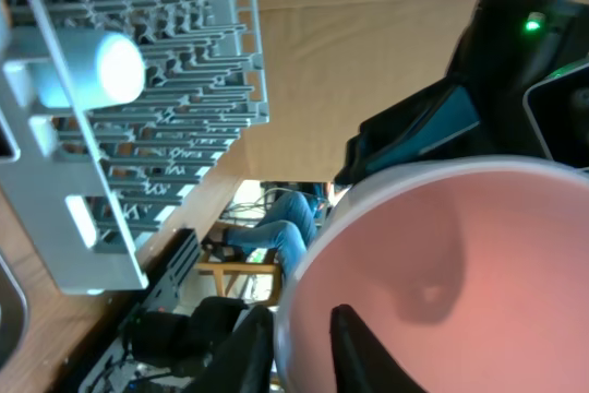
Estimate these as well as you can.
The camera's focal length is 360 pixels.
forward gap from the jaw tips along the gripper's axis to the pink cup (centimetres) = 3.7
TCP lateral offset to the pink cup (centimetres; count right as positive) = 6.7
